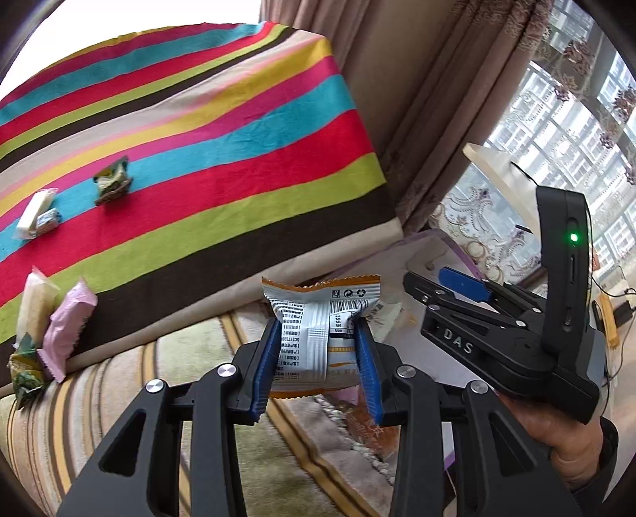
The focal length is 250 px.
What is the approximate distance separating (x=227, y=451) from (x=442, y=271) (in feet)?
0.733

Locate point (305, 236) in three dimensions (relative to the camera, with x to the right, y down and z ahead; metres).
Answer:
(-0.014, -0.028, 0.241)

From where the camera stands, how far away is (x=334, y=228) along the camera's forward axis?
0.259 m

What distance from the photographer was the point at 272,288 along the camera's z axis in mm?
117

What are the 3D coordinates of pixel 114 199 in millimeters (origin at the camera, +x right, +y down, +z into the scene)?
(-222, -71, 189)

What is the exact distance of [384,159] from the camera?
2.915ft

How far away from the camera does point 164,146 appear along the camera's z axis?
255 millimetres

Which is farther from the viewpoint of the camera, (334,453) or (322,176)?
(322,176)

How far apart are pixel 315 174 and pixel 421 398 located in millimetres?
281

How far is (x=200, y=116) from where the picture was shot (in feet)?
0.973

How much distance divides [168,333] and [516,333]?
9.00 inches

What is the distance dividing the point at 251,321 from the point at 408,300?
31.1 cm

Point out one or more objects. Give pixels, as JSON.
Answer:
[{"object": "pink packet", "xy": [66, 330]}, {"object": "green packet", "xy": [111, 184]}]

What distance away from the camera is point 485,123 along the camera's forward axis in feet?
1.674

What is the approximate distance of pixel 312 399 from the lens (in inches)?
5.82

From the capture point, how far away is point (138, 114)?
0.906 feet

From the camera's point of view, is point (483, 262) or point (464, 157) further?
point (483, 262)

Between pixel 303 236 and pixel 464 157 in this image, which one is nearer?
pixel 303 236
